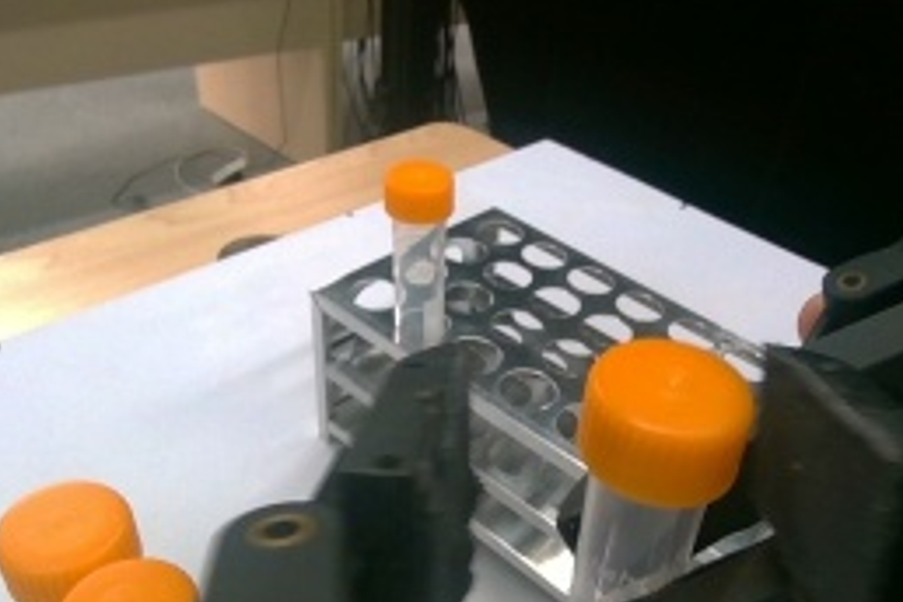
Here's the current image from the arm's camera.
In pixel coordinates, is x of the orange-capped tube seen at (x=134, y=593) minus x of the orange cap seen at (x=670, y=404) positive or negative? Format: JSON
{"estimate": "negative"}

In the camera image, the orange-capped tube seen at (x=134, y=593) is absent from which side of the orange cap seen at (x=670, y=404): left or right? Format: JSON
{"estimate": "right"}

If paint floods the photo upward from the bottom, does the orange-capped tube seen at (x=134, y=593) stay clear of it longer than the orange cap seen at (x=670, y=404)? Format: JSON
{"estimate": "no"}

